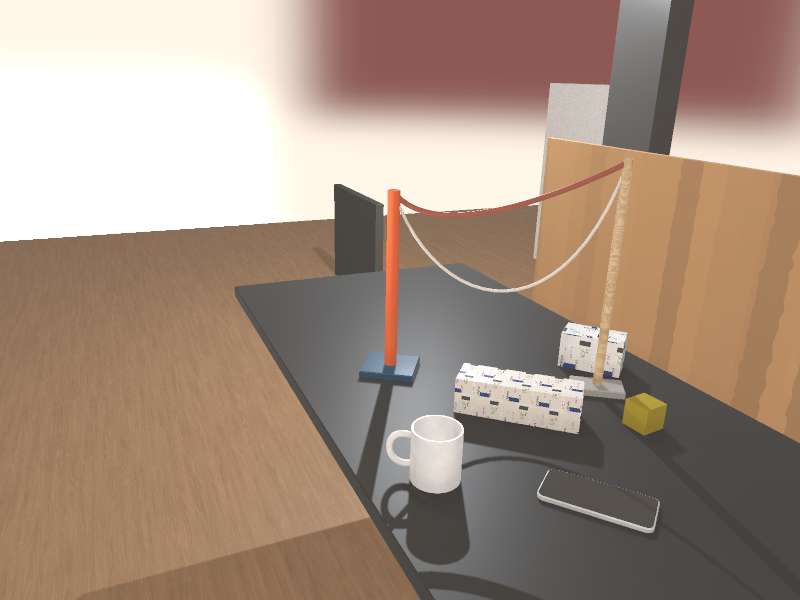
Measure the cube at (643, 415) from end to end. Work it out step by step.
Actual size ≈ 6.6 cm
Edges: (640, 432), (647, 394)
Apparent size = √((647 − 640)² + (432 − 394)²) = 39 px
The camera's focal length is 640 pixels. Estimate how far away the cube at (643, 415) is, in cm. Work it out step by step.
Depth = focal length × actual size / apparent size = 640 × 6.6 / 39 = 108.3 cm
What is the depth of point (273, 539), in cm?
175.1
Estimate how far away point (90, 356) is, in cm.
283.0
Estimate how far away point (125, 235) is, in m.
4.89
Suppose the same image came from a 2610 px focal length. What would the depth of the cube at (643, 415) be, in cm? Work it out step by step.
Depth = focal length × actual size / apparent size = 2610 × 6.6 / 39 = 441.7 cm
